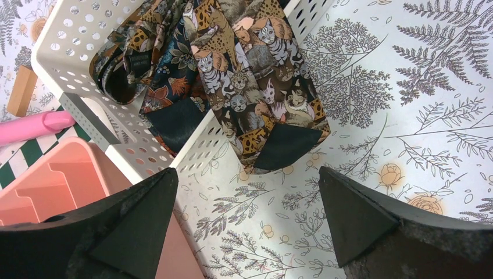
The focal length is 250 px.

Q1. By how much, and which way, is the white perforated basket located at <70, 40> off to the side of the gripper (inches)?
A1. Left: 7.7 in.

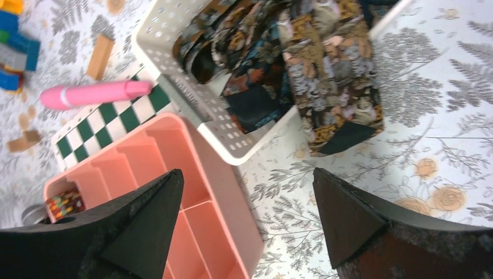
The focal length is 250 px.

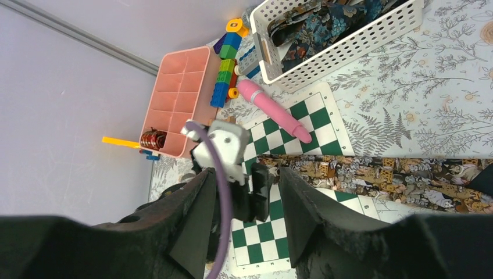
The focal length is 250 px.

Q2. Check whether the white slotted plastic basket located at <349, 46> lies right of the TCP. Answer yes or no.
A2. Yes.

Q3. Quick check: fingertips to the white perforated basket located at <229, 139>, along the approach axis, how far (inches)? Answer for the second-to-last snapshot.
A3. Around 4.2 in.

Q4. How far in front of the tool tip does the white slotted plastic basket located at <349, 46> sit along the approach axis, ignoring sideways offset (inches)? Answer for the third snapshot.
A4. Around 13.1 in.

